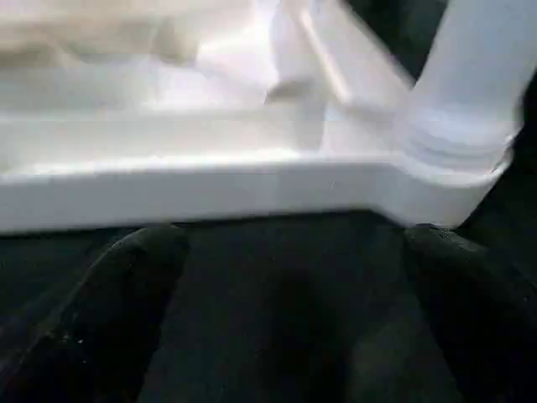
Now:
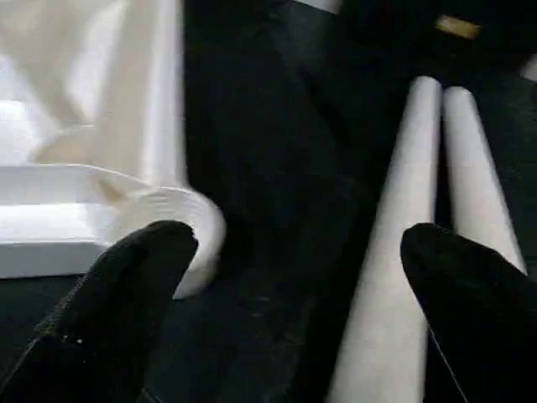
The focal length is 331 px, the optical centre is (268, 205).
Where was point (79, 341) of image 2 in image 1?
on the gripper
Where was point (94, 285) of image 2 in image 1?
on the gripper
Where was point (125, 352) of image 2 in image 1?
on the gripper
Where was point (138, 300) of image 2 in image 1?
on the gripper
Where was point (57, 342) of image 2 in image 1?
on the gripper
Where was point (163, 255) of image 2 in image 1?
on the gripper
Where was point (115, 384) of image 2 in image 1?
on the gripper
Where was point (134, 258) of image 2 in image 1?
on the gripper
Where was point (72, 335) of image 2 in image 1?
on the gripper
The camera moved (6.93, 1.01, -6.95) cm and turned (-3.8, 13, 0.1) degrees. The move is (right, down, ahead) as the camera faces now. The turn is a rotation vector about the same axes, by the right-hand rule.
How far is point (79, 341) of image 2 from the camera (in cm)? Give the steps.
Match in image 1: it moves with the camera, so can't triangulate
Estimated depth ≈ 5.3 cm
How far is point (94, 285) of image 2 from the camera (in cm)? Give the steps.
Match in image 1: it moves with the camera, so can't triangulate
Estimated depth ≈ 6.2 cm
